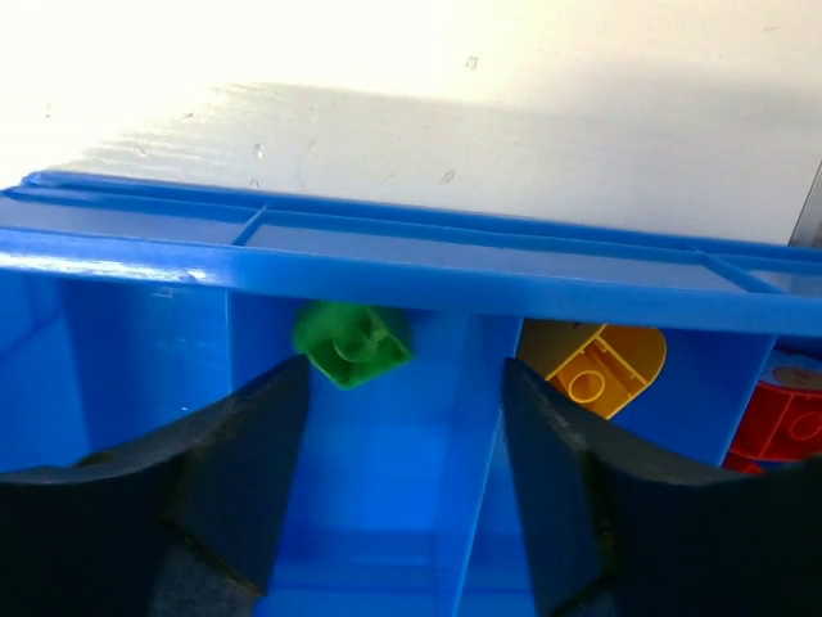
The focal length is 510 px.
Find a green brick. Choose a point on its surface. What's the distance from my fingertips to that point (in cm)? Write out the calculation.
Where the fingertips would meet: at (402, 368), depth ≈ 14.9 cm
Green brick: at (351, 345), depth ≈ 17.6 cm
Ahead = object depth - fingertip depth = 17.6 - 14.9 = 2.7 cm
Right of the fingertips ≈ -1.9 cm
Down from the fingertips ≈ -0.5 cm
Distance = √(ahead² + right² + down²) = √(2.7² + (-1.9)² + (-0.5)²) = 3.3 cm
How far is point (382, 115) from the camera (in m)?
0.179
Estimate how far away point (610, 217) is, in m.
0.200
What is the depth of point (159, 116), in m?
0.173
